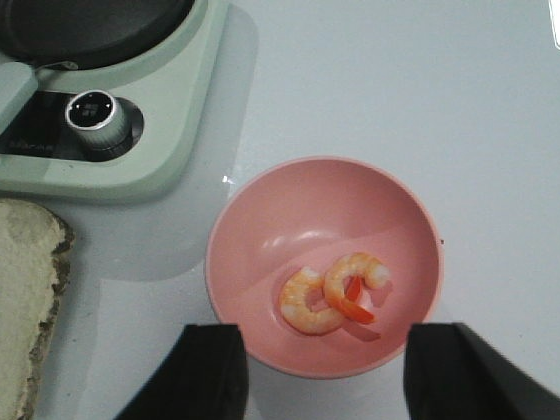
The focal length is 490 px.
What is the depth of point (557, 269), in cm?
33.6
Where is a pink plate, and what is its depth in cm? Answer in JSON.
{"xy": [311, 210], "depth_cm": 33.3}
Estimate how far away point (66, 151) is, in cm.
31.6
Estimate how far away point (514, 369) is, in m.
0.090
